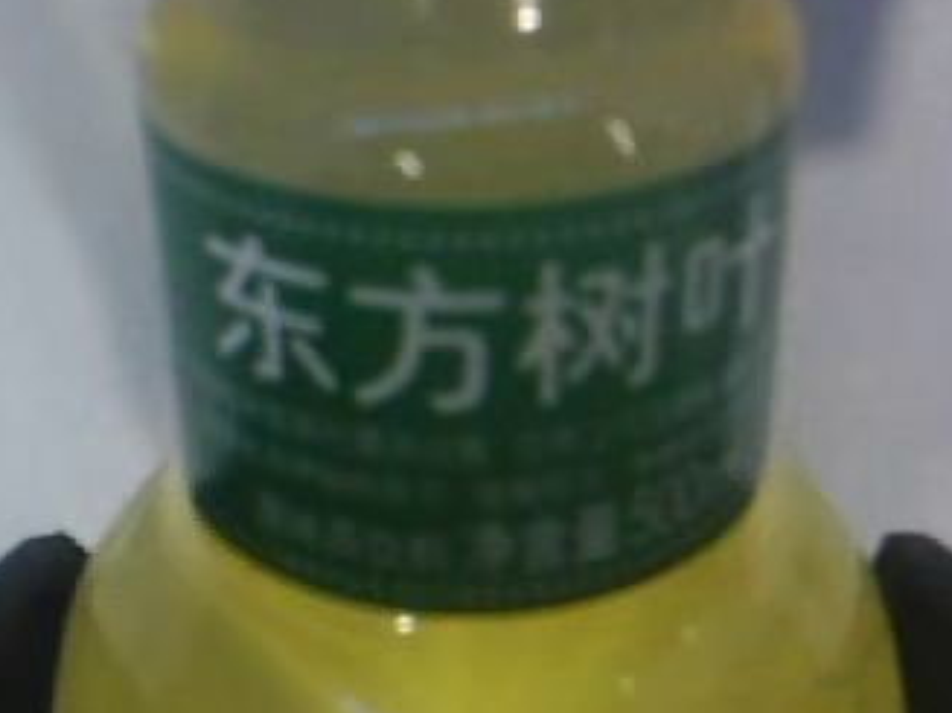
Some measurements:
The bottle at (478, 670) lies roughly 0.039 metres from the fingertips.
